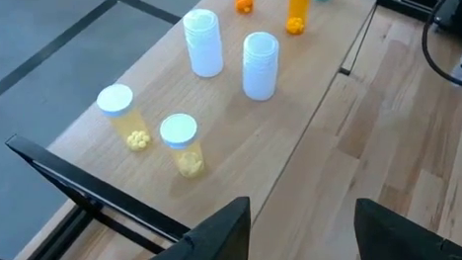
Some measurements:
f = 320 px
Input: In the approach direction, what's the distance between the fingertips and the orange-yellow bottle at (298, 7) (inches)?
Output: about 11.6 in
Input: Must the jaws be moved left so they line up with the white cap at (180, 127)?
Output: yes
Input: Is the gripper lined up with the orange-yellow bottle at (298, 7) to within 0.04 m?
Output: no
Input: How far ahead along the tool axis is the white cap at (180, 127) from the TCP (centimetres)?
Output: about 12.9 cm
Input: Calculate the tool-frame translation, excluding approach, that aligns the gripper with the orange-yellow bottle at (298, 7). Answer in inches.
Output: 0.4 in to the right; 3.6 in up
